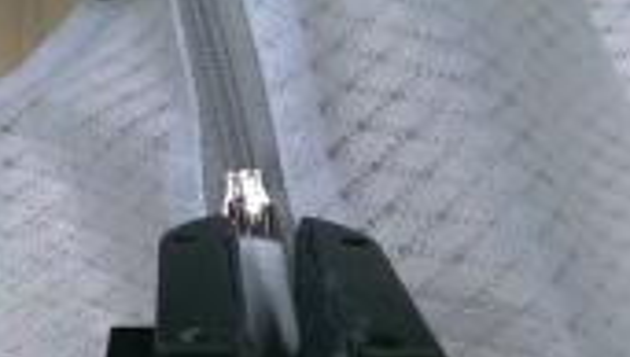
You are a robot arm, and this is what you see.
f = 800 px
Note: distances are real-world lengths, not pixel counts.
Euclidean distance pixel (156, 167) to pixel (377, 27) - 2 in
distance from the zipper @ (215, 60) to pixel (606, 241) - 4 in
the zipper @ (215, 60) camera depth - 5 in
pixel (156, 167) depth (from camera) - 6 in
nearest to cam (pixel (606, 241)|pixel (42, 152)) - Pixel (42, 152)
spatial distance pixel (233, 79) to pixel (583, 252) - 3 in
